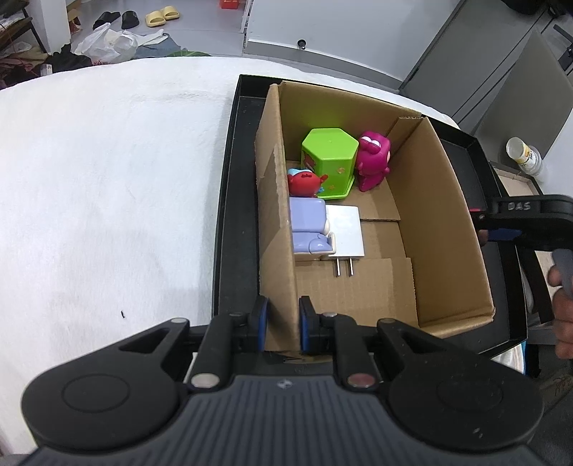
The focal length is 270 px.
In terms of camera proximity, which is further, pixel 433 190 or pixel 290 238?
pixel 433 190

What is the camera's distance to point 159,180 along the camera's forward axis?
0.24 meters

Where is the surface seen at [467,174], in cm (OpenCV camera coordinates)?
(31.4, -11.3, 36.7)

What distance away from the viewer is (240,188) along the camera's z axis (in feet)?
0.84

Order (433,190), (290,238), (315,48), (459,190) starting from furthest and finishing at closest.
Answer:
1. (315,48)
2. (433,190)
3. (459,190)
4. (290,238)

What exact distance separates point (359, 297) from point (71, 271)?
0.866ft

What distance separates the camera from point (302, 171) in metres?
0.20

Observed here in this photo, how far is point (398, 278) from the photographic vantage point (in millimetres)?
242

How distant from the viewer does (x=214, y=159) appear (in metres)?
0.27

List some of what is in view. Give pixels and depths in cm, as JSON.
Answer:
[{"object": "red toy", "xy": [303, 182], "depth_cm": 20.0}, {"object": "white plug adapter", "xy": [345, 236], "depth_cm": 22.7}, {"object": "box", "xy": [448, 233], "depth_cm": 20.3}, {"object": "green hexagonal container", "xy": [331, 162], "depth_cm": 21.6}, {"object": "lavender block toy", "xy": [310, 230], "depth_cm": 20.1}]

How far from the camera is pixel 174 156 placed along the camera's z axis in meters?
0.26

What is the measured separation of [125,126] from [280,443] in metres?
0.33

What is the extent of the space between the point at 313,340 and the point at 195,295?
0.459 feet

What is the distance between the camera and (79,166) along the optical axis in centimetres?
22.3

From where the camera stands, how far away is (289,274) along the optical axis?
13.7cm

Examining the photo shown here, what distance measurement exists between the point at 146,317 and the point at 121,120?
23.3 cm

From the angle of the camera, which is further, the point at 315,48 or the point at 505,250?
the point at 315,48

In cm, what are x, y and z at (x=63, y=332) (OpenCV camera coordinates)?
(-19.2, 7.9, 16.4)
